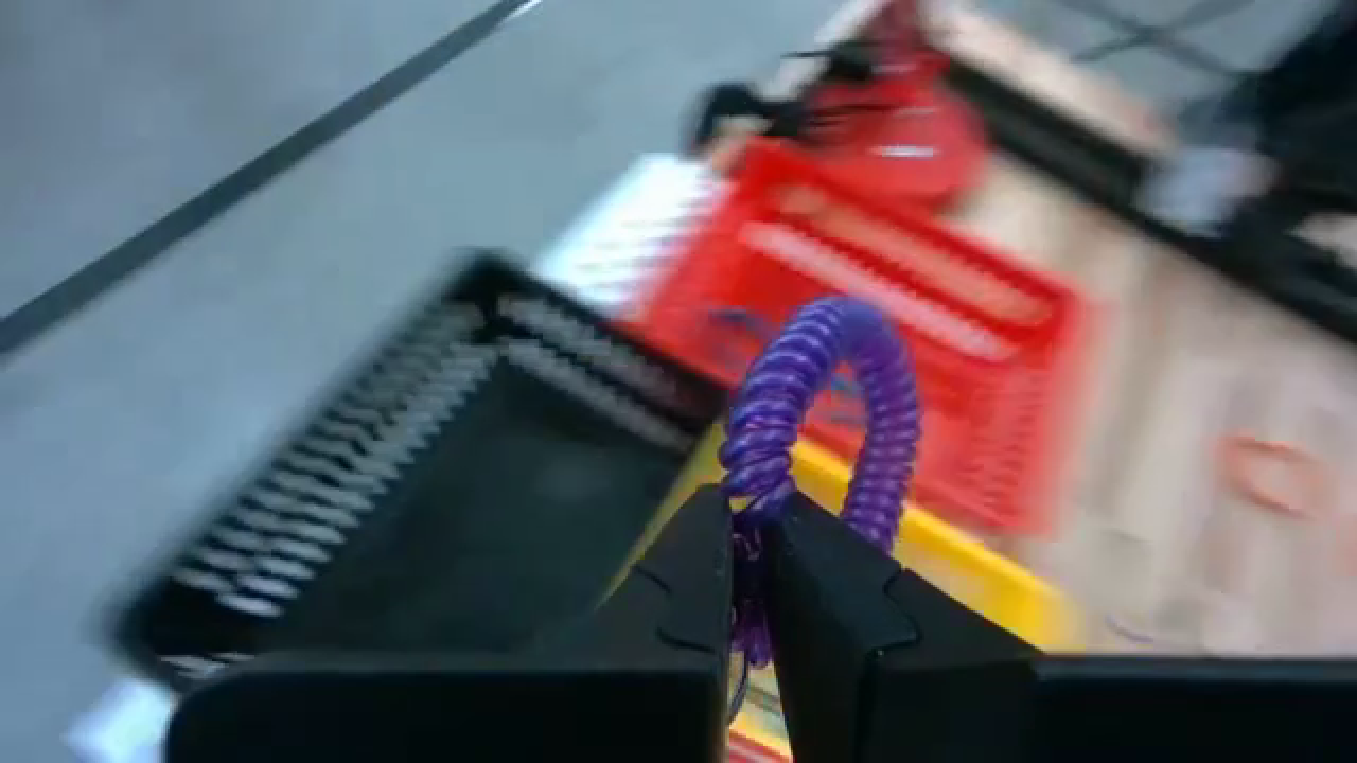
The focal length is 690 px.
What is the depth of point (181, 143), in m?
1.52
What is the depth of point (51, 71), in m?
1.56
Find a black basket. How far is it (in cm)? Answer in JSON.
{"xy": [406, 499], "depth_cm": 24.4}
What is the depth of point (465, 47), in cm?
179.4
